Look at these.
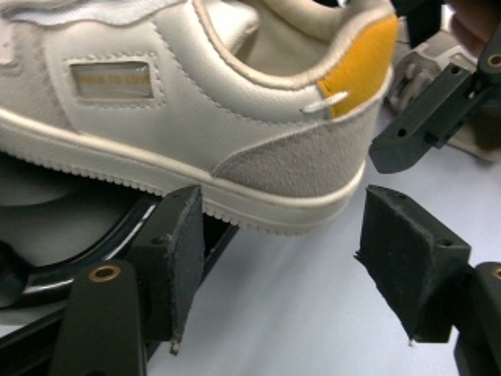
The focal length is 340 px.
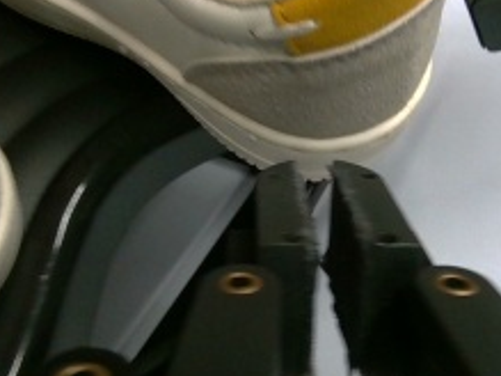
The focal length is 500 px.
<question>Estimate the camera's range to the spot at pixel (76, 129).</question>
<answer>13.5cm</answer>
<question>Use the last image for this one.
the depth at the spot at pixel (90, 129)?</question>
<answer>13.6cm</answer>
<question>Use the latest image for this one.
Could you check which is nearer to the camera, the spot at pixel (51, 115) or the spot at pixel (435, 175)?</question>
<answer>The spot at pixel (51, 115)</answer>
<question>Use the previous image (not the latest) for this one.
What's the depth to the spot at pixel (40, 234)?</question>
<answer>12.0cm</answer>
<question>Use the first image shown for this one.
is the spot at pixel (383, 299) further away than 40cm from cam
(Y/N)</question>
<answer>N</answer>
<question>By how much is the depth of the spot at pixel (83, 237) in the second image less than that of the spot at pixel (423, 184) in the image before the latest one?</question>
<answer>13.8cm</answer>
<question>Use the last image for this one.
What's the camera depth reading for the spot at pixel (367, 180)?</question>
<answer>9.3cm</answer>
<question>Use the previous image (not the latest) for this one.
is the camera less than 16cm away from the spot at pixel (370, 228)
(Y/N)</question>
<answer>Y</answer>
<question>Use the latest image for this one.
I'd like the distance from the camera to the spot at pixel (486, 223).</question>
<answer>23.3cm</answer>
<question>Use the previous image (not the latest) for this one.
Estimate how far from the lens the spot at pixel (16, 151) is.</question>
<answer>11.3cm</answer>
